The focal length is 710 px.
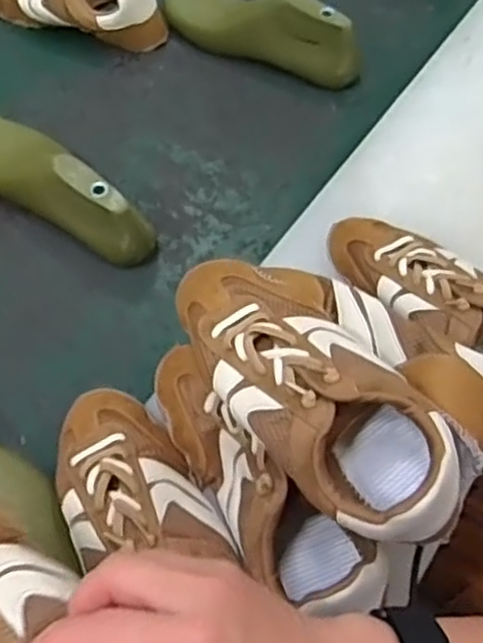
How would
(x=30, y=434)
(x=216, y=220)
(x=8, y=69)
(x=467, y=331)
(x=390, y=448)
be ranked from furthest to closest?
1. (x=8, y=69)
2. (x=216, y=220)
3. (x=30, y=434)
4. (x=467, y=331)
5. (x=390, y=448)

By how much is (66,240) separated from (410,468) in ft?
1.357

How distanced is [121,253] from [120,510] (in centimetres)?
26.9

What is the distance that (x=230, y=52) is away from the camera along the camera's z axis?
0.812m

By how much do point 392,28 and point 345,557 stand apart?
0.612 m

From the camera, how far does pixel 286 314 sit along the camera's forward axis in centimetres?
47.6

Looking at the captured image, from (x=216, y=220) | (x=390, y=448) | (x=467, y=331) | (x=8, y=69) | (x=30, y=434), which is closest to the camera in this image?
(x=390, y=448)

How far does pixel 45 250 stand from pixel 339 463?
1.259 feet

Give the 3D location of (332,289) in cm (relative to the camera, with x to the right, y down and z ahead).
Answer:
(6.7, -2.3, 51.4)

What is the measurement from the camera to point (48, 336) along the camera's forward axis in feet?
2.172

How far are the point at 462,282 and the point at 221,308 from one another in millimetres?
188

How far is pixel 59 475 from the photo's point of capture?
0.507 meters

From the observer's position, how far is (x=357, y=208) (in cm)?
64.7

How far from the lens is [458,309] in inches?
20.38

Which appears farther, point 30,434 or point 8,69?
point 8,69

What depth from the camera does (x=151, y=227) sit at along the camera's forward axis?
68.9cm

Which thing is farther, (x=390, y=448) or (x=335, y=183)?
(x=335, y=183)

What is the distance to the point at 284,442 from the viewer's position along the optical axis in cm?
42.7

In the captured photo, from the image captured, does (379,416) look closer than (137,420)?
Yes

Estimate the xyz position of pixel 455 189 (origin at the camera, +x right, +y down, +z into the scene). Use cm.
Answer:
(20.6, -12.7, 66.5)

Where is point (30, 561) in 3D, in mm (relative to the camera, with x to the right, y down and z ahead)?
(-99, 113, 351)

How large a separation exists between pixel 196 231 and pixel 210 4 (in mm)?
281

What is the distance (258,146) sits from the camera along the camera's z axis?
30.16 inches
